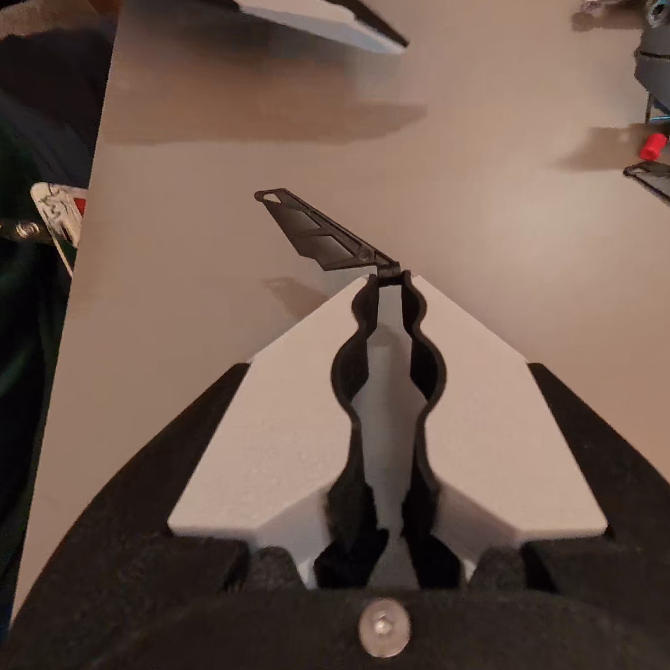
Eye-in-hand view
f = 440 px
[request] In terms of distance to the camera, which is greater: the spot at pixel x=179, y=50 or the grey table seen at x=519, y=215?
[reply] spot at pixel x=179, y=50
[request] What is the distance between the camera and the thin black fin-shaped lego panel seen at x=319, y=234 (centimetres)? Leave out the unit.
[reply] 15.0
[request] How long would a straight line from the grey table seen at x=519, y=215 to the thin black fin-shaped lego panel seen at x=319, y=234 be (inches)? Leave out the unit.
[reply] 3.3
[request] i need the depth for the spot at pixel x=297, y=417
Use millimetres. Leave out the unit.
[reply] 83
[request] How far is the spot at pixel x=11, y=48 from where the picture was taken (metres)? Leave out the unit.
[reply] 0.363
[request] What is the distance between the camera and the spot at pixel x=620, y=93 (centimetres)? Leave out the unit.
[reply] 17.1
